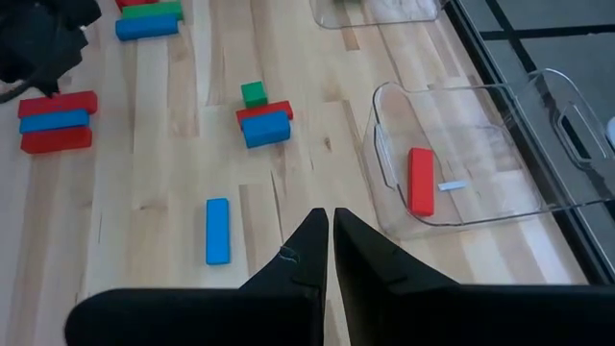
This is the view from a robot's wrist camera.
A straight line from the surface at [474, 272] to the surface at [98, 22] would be 26 in long.
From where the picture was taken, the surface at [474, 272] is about 15 in away.
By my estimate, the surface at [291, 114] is 17 in from the camera.
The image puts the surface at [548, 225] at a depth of 16 in.
